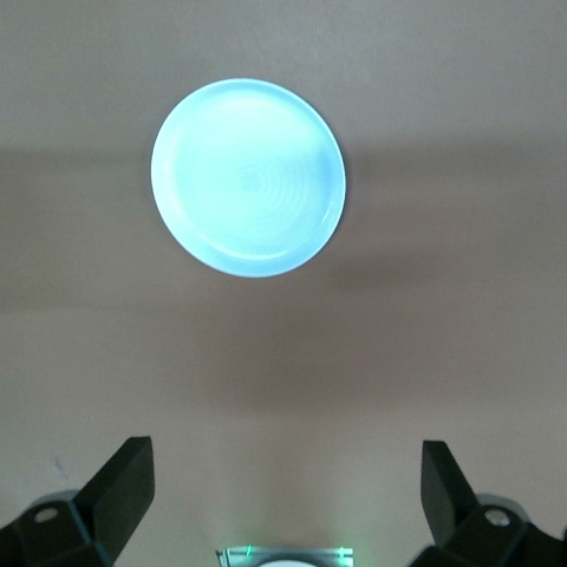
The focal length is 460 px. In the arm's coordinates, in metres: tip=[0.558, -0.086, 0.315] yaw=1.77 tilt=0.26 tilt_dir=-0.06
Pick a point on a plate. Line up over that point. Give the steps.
Plate: pixel (249, 170)
Spot straight below the gripper: (328, 233)
Offset right in the picture ≈ -0.077 m
Offset up in the picture ≈ 0.058 m
Picture right, in the arm's axes = (cos(yaw), sin(yaw)) = (cos(1.77), sin(1.77)) = (-0.198, 0.980)
Picture up, in the arm's axes = (-sin(yaw), cos(yaw)) = (-0.980, -0.198)
Move = offset right * picture right + offset up * picture up = -0.077 * (-0.198, 0.980) + 0.058 * (-0.980, -0.198) = (-0.042, -0.087) m
New position = tip + move = (0.558, -0.086) + (-0.042, -0.087) = (0.516, -0.173) m
Length of the move = sqrt((-0.042)^2 + (-0.087)^2) = 0.097 m
Lined up already (within 0.02 m)? 0.097 >= 0.02, so no
